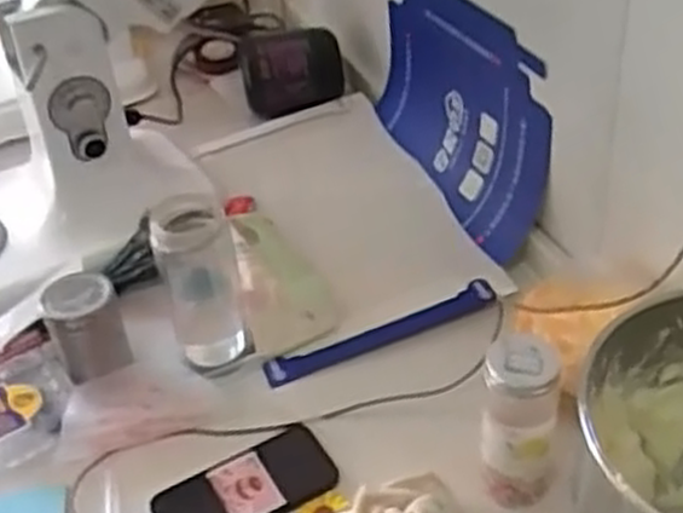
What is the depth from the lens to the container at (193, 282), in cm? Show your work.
Edge pixels: (178, 196), (225, 365)
Real size across the view ≈ 16.2 cm
Size in pixels = √((225 − 178)² + (365 − 196)²) = 175 px
Focal length ≈ 950 px
Depth = focal length × real size / size in pixels = 950 × 16.2 / 175 = 87.9 cm
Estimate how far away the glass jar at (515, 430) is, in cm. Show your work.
Edge pixels: (523, 333), (514, 507)
Real size across the view ≈ 14.2 cm
Size in pixels = √((523 − 514)² + (507 − 333)²) = 174 px
Depth = focal length × real size / size in pixels = 950 × 14.2 / 174 = 77.5 cm
